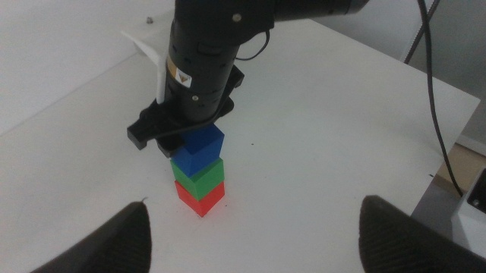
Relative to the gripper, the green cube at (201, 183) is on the left.
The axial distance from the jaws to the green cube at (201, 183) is 29 centimeters.
